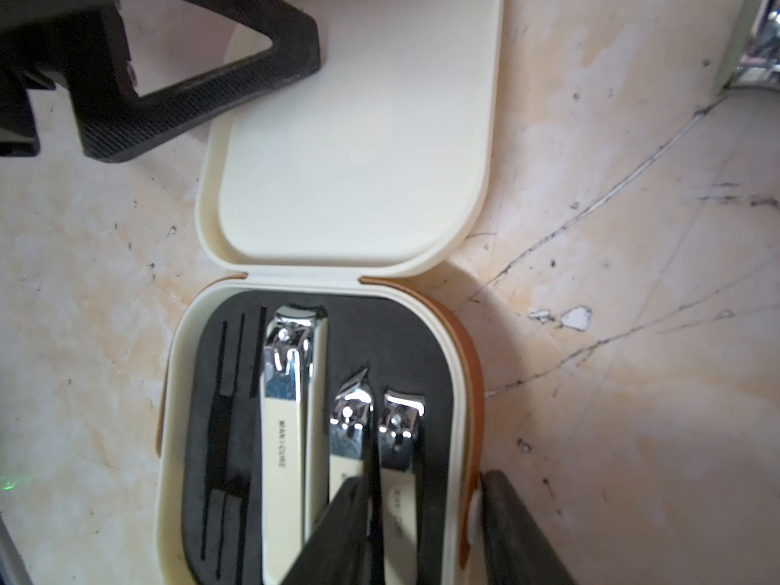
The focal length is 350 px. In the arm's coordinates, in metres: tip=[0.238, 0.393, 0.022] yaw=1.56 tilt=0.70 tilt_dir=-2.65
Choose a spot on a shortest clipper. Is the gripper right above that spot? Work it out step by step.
Shortest clipper: at (401, 431)
Where the gripper would land: (417, 507)
Error right in the image ≈ -0.001 m
Error up in the image ≈ 0.020 m
Image right, in the arm's axes = (cos(yaw), sin(yaw)) = (cos(1.56), sin(1.56)) = (0.011, 1.000)
Image up, in the arm's axes = (-sin(yaw), cos(yaw)) = (-1.000, 0.011)
Move = error right · image right + error up · image up = -0.001 · (0.011, 1.000) + 0.020 · (-1.000, 0.011) = (-0.020, -0.001) m
New position = tip + move = (0.238, 0.393) + (-0.020, -0.001) = (0.218, 0.392) m
Length of the move = √((-0.020)² + (-0.001)²) = 0.02002 m
Lined up (within 0.02 m)? 0.02002 ≥ 0.02, so no
